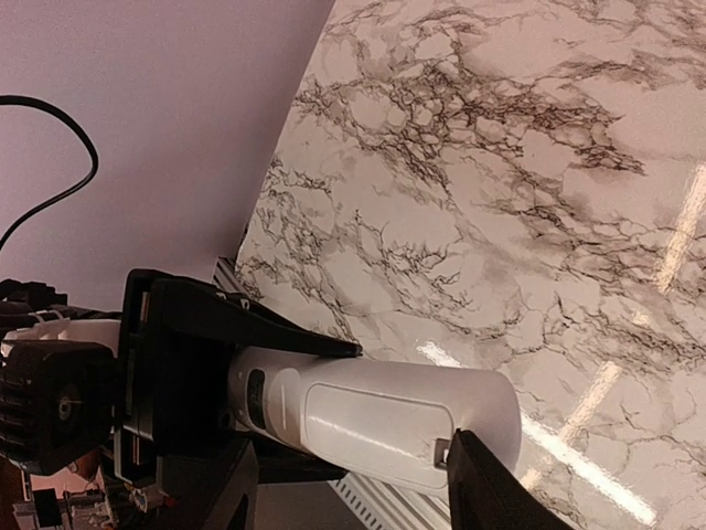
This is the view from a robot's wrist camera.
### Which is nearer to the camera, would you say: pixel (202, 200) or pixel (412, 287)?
pixel (412, 287)

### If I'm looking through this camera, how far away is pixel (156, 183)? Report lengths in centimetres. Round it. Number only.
61

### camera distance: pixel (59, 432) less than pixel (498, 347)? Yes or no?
yes

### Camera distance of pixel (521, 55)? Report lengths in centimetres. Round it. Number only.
33

